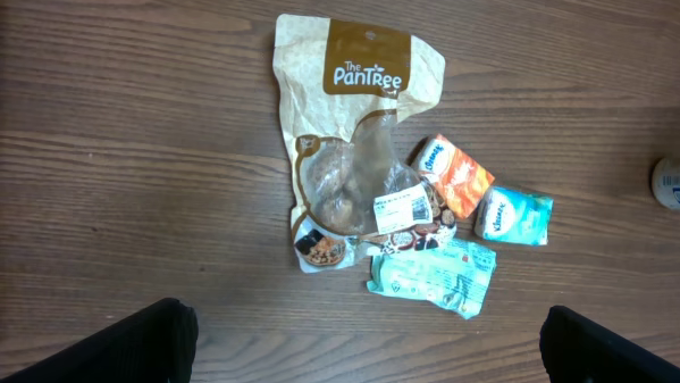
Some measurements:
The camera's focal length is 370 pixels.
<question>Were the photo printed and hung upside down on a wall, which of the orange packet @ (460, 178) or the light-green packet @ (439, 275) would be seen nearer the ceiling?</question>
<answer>The light-green packet</answer>
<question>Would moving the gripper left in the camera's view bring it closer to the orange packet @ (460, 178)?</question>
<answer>No</answer>
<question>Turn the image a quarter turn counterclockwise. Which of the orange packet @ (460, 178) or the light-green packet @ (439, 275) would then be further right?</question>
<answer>The light-green packet</answer>
